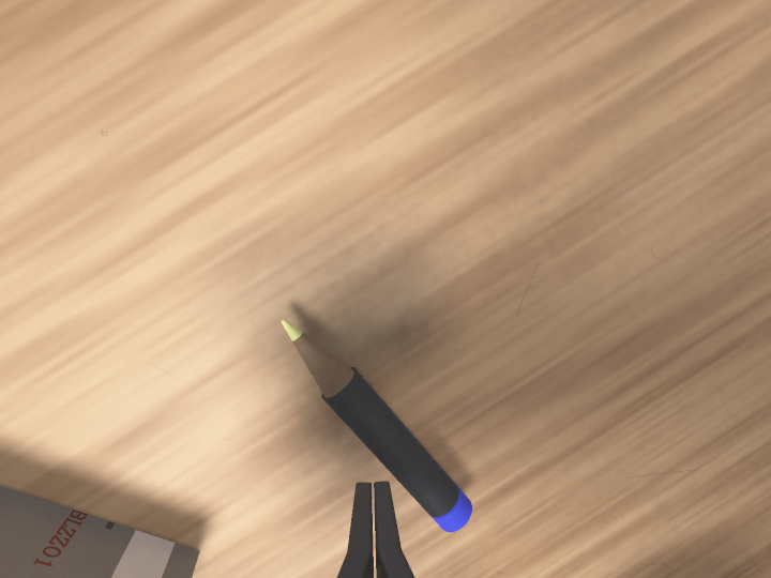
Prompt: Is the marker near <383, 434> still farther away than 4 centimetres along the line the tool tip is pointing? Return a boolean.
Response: False

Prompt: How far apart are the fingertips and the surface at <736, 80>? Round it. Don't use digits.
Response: Eighteen centimetres.

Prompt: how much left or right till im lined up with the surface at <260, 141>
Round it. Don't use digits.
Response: Left three centimetres.

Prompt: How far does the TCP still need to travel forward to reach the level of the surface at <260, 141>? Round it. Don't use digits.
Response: Seven centimetres.

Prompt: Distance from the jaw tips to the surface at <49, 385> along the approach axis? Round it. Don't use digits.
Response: Three centimetres.

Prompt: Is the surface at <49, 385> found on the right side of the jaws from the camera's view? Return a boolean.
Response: False

